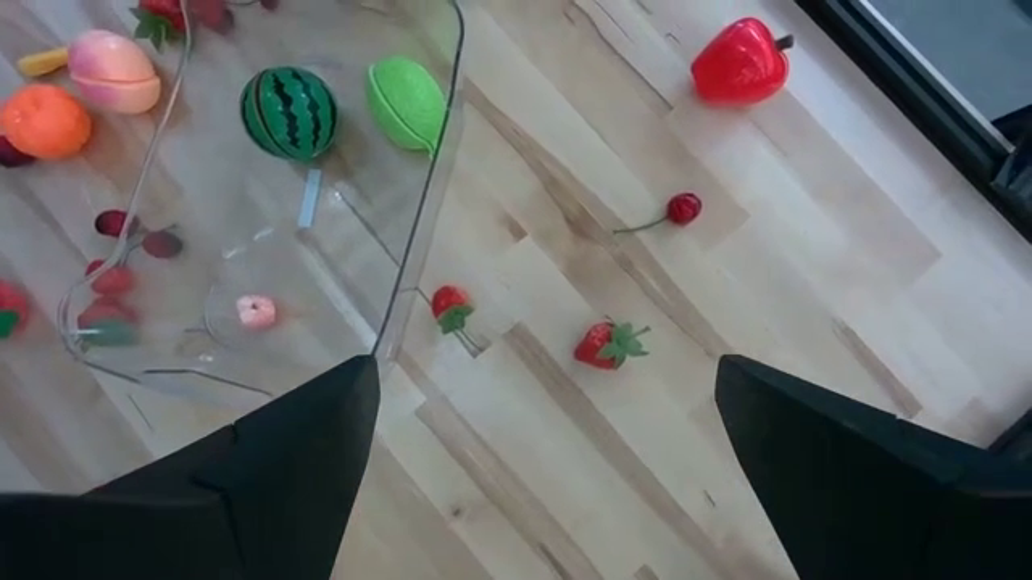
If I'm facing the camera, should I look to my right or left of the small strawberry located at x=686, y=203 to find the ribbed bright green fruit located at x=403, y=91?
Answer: right
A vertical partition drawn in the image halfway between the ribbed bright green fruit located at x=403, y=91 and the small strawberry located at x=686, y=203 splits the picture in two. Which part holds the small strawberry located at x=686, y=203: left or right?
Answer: right
